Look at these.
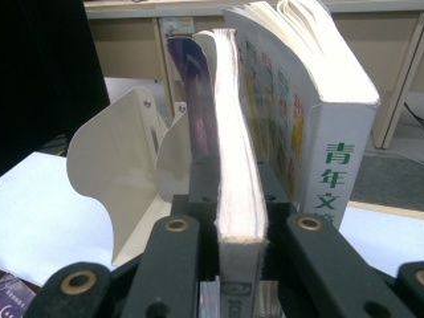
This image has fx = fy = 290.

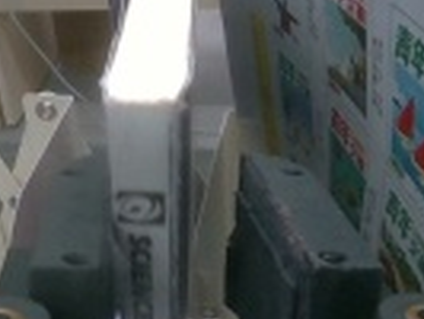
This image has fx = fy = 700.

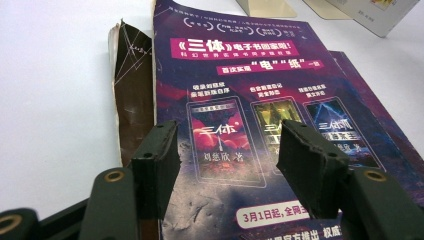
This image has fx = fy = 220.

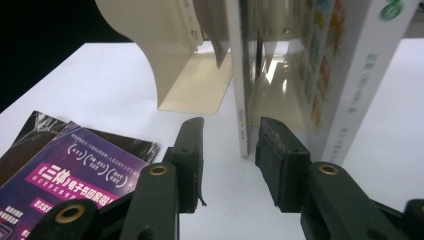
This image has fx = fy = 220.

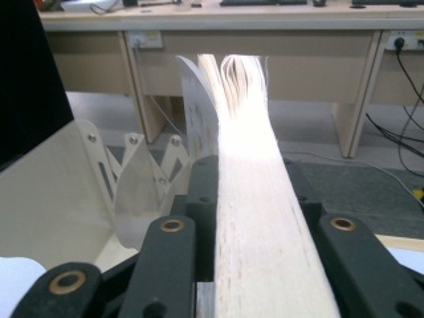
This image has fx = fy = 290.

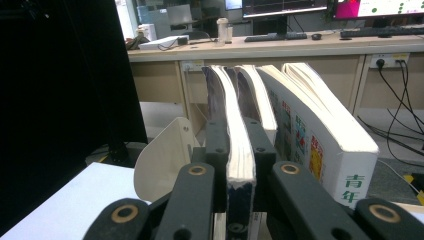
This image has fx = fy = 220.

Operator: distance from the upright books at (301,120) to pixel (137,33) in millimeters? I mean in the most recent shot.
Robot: 2125mm
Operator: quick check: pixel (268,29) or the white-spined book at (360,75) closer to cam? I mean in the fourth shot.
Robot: The white-spined book at (360,75)
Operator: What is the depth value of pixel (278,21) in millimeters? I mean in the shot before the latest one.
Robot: 1227mm
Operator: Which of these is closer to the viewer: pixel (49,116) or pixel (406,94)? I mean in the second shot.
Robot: Pixel (406,94)
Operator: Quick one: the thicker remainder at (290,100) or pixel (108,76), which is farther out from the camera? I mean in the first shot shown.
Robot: Pixel (108,76)
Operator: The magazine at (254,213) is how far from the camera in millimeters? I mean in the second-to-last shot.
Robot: 75mm
